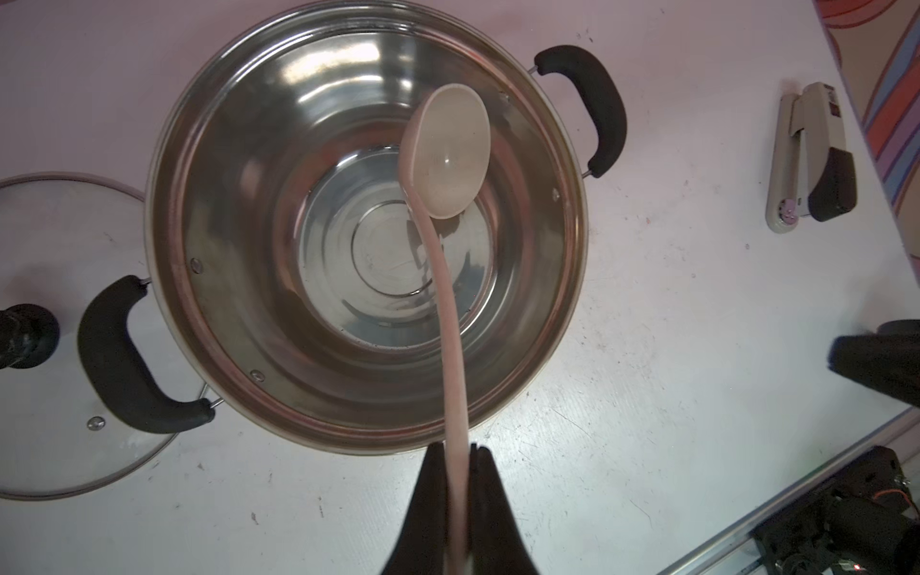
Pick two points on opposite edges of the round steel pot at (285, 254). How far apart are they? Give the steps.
Real size ≈ 26.3 cm
Opposite edges: (145, 227), (586, 227)
Size in the image = 586 - 145 = 441 px
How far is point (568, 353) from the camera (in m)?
0.336
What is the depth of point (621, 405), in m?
0.343
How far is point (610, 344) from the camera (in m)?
0.344
